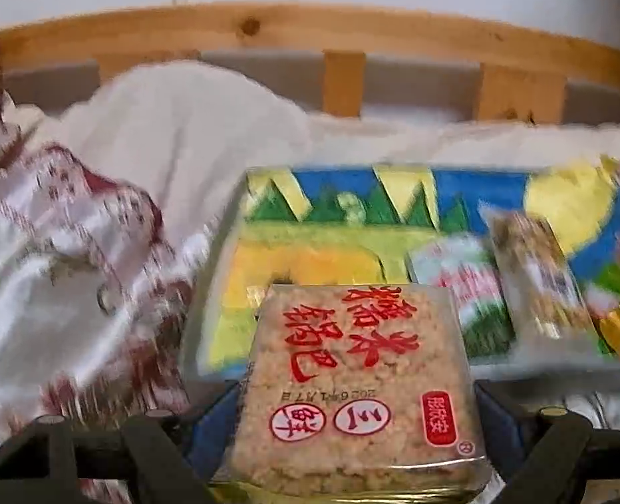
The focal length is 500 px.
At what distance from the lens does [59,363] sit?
259 mm

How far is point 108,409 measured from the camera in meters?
0.221

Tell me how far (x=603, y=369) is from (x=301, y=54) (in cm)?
44.6

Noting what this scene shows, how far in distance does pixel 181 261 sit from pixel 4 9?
0.489m

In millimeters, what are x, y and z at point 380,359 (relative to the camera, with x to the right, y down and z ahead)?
(22, 34, 151)

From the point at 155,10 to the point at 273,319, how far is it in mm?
458

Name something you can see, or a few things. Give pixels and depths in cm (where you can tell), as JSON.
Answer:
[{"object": "wooden headboard rail", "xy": [353, 31], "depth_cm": 51.0}, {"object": "tray", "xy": [213, 301], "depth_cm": 33.0}, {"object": "green-and-white packet", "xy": [456, 284]}, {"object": "white pillow", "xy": [193, 134], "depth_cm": 45.7}, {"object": "long nut bar", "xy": [536, 274], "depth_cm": 27.2}, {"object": "square rice-crisp pack", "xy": [363, 394], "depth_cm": 13.8}]

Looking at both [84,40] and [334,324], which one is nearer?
[334,324]

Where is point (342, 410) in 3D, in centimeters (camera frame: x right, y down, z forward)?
(0.9, 4.4, 13.3)

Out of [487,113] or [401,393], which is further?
[487,113]

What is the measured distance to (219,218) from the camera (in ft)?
1.348

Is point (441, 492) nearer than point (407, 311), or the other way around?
point (441, 492)

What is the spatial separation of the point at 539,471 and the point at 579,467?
0.010 metres

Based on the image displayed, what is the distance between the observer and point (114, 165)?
400mm

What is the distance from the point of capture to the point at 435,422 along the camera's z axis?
0.415 ft

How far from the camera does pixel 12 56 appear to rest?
1.609ft

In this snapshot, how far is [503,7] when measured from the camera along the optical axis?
1.826ft

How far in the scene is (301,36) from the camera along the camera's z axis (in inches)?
20.11
